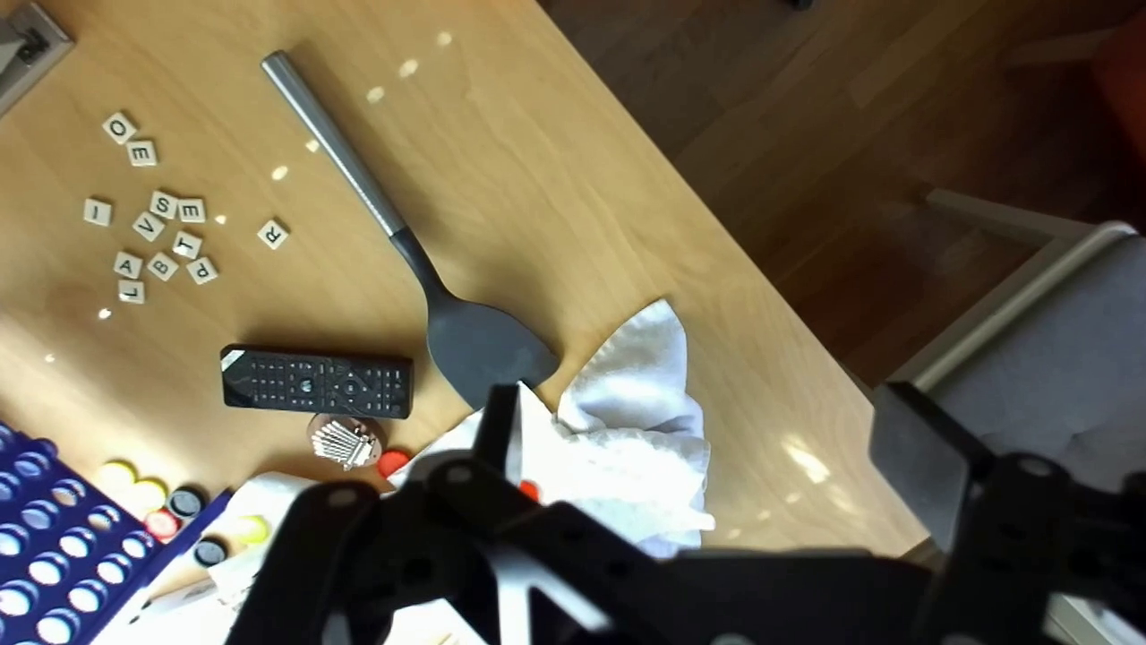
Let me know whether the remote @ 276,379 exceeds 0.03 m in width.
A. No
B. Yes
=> B.
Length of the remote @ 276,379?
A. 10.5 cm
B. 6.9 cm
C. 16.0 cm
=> C.
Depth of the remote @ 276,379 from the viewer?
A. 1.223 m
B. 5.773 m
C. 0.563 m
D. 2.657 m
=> C.
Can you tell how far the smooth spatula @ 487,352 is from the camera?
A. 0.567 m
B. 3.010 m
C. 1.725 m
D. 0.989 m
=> A.
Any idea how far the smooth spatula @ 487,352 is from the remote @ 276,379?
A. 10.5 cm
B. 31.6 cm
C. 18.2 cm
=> C.
